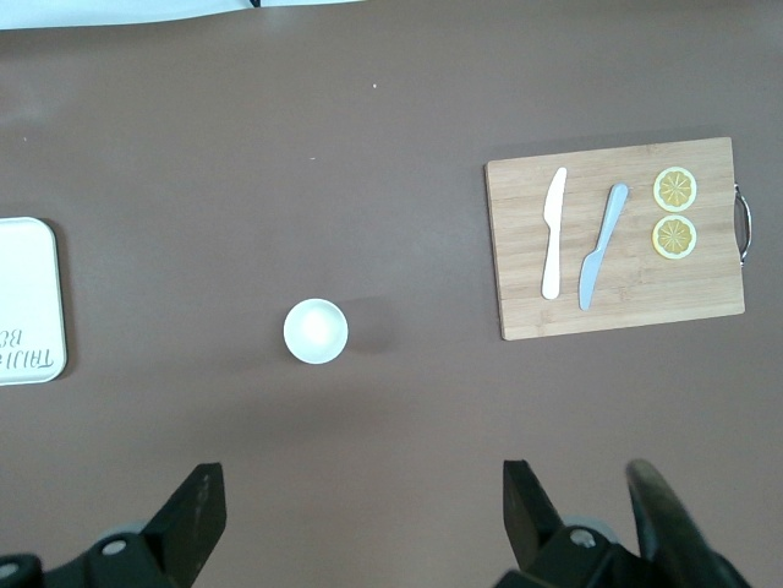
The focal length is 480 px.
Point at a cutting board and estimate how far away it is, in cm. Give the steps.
Pixel: (642, 288)
Edges: (494, 251), (733, 226)
Span in pixels = sqrt((733 - 494)^2 + (251 - 226)^2) = 240 px
True span: about 31.9 cm
Depth = focal length * true span / span in pixels = 480 * 31.9 / 240 = 63.8 cm
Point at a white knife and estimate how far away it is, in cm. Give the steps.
Pixel: (553, 207)
Edges: (549, 299), (556, 173)
Span in pixels = sqrt((556 - 549)^2 + (299 - 173)^2) = 126 px
True span: about 16.5 cm
Depth = focal length * true span / span in pixels = 480 * 16.5 / 126 = 62.9 cm
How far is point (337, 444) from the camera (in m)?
0.642
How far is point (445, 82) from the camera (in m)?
0.629
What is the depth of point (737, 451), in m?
0.647
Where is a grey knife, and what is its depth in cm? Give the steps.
Pixel: (591, 263)
Edges: (580, 303), (620, 184)
Span in pixels = sqrt((620 - 580)^2 + (303 - 184)^2) = 126 px
True span: about 16.5 cm
Depth = focal length * true span / span in pixels = 480 * 16.5 / 126 = 62.9 cm
